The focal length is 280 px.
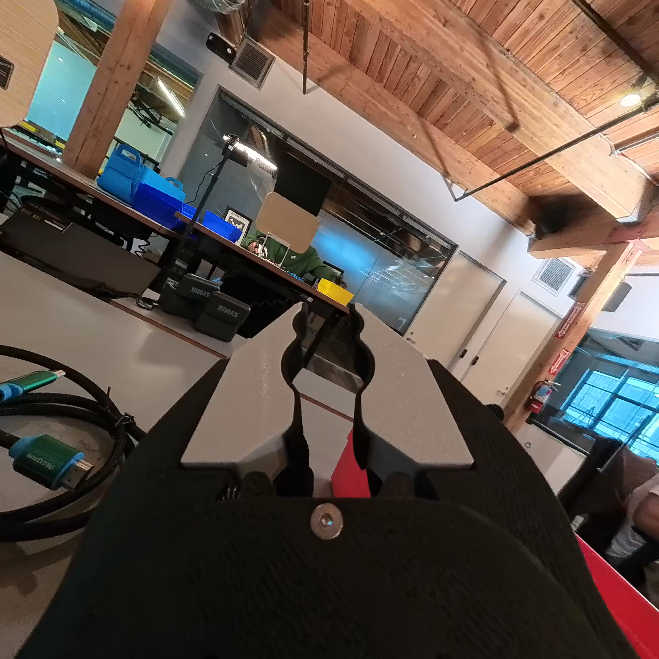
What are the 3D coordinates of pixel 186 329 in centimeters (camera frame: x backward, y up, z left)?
(-50.7, 0.0, 26.1)

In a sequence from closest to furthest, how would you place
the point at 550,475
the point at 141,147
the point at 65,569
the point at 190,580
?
the point at 190,580, the point at 65,569, the point at 550,475, the point at 141,147

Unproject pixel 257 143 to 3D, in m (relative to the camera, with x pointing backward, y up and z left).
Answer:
(-3.646, 2.446, 0.953)

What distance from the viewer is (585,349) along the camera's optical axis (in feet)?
14.714

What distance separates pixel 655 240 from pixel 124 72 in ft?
16.140

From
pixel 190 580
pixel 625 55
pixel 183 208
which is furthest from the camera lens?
pixel 625 55

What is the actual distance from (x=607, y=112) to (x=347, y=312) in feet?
9.782

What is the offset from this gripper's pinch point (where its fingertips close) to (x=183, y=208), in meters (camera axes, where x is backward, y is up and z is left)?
(-1.596, 0.754, 0.921)

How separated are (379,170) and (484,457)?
169.05 inches

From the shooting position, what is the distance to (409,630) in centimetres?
3.9

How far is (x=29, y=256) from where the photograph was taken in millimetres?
494

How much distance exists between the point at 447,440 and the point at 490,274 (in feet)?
15.957

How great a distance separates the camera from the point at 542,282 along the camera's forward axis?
4.231 meters

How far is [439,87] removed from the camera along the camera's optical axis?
3034 mm

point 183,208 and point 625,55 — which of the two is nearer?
point 183,208

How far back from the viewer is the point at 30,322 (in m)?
0.297

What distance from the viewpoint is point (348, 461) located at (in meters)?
0.297

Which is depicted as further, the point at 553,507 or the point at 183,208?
the point at 183,208

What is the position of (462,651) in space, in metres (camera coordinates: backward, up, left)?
(-0.037, -0.043, -0.018)

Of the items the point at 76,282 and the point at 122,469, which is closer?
the point at 122,469

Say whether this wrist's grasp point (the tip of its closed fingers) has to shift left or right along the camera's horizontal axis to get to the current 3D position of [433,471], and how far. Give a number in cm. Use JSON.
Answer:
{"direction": "right", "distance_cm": 2.4}

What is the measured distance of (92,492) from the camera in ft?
0.580

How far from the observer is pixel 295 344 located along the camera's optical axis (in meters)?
0.103

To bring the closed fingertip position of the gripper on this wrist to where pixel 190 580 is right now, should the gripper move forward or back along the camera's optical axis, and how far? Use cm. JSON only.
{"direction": "back", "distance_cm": 11.0}

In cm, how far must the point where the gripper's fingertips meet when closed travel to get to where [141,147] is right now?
495.5

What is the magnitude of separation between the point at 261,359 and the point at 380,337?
4.5 cm

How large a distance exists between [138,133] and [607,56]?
5041mm
